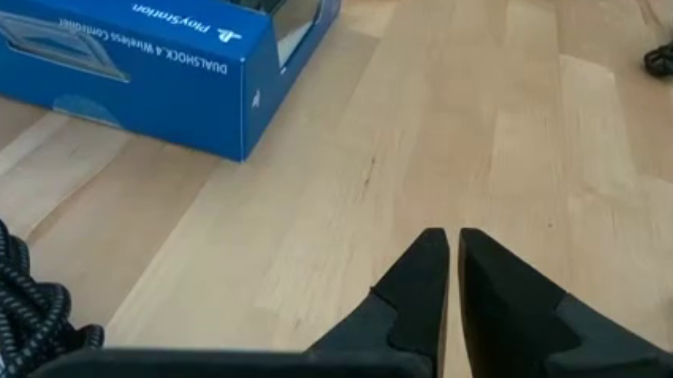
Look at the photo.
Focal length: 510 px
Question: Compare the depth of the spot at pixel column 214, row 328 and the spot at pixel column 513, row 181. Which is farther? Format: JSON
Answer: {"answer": "spot at pixel column 513, row 181"}

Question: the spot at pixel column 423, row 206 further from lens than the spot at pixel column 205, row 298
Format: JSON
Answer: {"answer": true}

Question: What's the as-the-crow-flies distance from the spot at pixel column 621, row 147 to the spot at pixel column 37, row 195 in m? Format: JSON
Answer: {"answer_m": 0.345}

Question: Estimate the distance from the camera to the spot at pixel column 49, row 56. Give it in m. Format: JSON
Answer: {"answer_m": 0.262}

